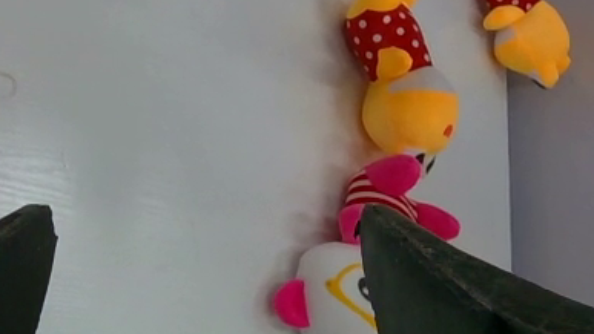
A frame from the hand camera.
Q: Is the white toy at (326,304) still farther away than 3 inches along the line the tool tip is pointing? (Y/N)
A: Y
Q: Operator question: is the white toy at (326,304) to the gripper's left in this view? (Y/N)
A: N
